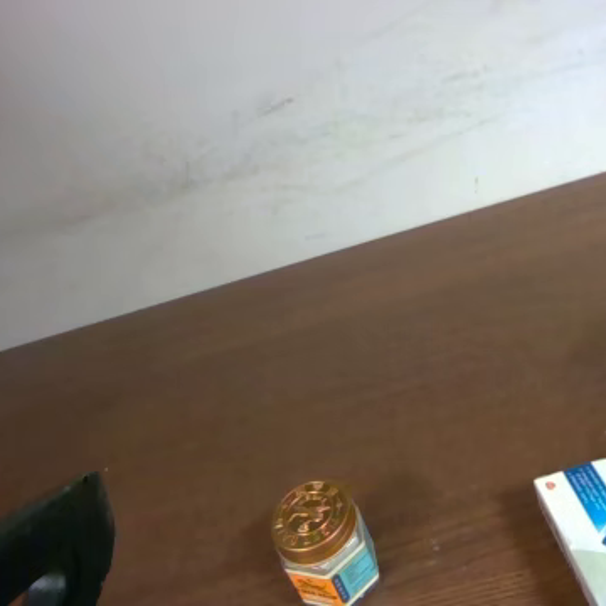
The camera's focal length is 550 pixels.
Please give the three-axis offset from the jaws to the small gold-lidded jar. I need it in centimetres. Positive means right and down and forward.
[-2.4, 12.4, 9.4]
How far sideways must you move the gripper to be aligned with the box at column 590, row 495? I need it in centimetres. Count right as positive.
9.5
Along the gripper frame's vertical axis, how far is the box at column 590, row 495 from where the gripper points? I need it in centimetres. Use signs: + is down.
11.3
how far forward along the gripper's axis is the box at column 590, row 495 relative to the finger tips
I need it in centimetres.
11.2
